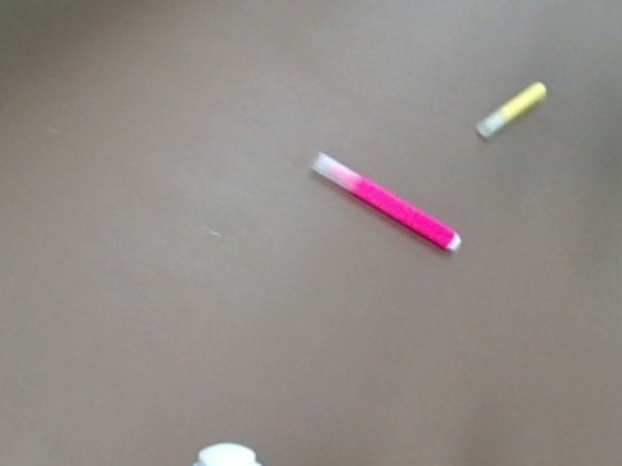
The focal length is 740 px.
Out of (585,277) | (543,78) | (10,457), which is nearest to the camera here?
(10,457)

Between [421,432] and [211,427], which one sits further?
[421,432]

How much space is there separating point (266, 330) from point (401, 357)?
0.332ft

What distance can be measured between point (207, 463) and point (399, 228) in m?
0.448

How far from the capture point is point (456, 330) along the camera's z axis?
550mm

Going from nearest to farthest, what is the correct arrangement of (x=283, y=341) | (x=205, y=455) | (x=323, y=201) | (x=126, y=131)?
(x=205, y=455) → (x=283, y=341) → (x=126, y=131) → (x=323, y=201)

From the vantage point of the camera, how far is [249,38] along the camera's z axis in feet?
2.092

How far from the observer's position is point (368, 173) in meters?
0.607

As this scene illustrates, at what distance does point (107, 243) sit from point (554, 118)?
1.694ft

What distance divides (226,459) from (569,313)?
20.49 inches

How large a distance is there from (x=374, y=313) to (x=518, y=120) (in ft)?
1.074

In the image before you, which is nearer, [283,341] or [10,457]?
[10,457]

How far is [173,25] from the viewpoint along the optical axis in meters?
0.605

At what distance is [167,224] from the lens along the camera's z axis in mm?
488

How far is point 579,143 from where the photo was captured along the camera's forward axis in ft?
2.553

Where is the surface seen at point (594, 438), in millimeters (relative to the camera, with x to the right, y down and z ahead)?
(209, 153, 549)

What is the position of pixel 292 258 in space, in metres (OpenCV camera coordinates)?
(-0.013, 0.018, 0.519)

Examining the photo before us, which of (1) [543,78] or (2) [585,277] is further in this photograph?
(1) [543,78]

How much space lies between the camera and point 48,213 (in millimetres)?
452

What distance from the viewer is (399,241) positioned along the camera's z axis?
1.891ft

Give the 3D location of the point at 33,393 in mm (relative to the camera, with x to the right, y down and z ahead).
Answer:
(-150, 86, 384)

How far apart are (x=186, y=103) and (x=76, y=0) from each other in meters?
0.122

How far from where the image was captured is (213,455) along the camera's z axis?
0.498 feet
